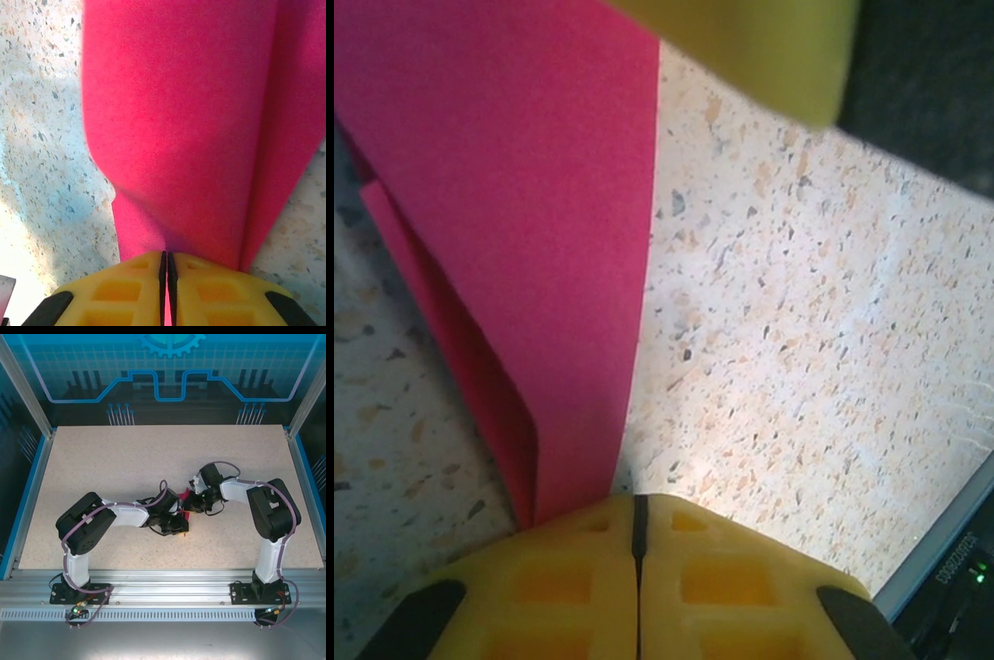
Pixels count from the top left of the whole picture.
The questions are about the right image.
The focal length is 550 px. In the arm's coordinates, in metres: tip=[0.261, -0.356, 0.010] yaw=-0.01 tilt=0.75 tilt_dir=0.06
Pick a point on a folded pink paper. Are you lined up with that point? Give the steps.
Folded pink paper: at (534, 196)
Spot straight below the gripper: (629, 515)
Gap right in the image ≈ -0.017 m
Gap up in the image ≈ 0.058 m
Image right, in the arm's axes = (cos(yaw), sin(yaw)) = (cos(-0.01), sin(-0.01)) = (1.000, -0.010)
Image up, in the arm's axes = (-sin(yaw), cos(yaw)) = (0.010, 1.000)
Move = gap right × image right + gap up × image up = -0.017 × (1.000, -0.010) + 0.058 × (0.010, 1.000) = (-0.016, 0.058) m
Goal = tip + move = (0.261, -0.356) + (-0.016, 0.058) = (0.245, -0.298) m
Distance to move = √((-0.016)² + 0.058²) = 0.060 m
Lined up (within 0.02 m)? 0.060 ≥ 0.02, so no
